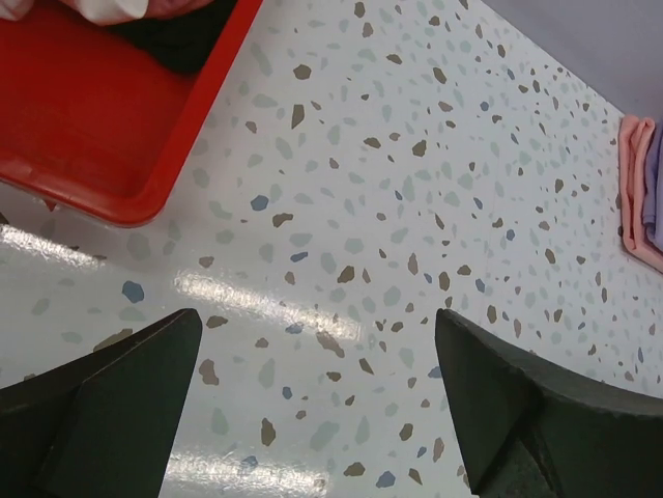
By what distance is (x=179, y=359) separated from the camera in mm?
128

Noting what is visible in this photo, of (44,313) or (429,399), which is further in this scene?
(429,399)

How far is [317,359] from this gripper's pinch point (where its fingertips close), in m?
0.187

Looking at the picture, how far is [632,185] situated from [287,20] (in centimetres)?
53.4

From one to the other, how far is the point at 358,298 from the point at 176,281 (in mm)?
149

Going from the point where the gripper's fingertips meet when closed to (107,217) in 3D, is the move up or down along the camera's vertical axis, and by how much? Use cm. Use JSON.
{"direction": "up", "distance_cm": 4.2}

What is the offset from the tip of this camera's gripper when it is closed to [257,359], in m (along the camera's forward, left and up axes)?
(0.153, 0.052, -0.056)

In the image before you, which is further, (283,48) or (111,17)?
(283,48)

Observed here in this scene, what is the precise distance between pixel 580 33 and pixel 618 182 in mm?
219

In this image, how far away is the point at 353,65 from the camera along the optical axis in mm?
397

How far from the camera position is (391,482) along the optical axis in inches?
13.16

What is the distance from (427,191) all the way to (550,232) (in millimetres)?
195

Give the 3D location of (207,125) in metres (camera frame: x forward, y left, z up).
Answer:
(0.316, 0.103, 0.100)

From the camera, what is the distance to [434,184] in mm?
418

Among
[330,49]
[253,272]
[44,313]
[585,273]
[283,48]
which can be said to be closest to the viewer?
[44,313]

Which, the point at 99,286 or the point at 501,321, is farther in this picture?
the point at 501,321

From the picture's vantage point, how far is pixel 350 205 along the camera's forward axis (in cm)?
36.5

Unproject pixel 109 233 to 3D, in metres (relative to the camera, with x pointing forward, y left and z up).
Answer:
(0.270, 0.154, 0.012)

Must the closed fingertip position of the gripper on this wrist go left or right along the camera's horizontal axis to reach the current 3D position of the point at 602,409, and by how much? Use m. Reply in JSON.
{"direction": "right", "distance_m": 0.049}

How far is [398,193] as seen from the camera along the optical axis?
0.394 metres

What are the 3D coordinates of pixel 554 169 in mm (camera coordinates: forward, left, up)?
(524, -283, 108)

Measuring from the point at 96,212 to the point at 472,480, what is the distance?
0.201 m

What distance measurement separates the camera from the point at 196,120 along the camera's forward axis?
23.3 centimetres

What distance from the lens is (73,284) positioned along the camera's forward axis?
0.838ft

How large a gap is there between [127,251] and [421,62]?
35.6 centimetres

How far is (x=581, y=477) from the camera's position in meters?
0.063

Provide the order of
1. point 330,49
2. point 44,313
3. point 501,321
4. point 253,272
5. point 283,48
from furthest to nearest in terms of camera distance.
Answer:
1. point 501,321
2. point 330,49
3. point 283,48
4. point 253,272
5. point 44,313
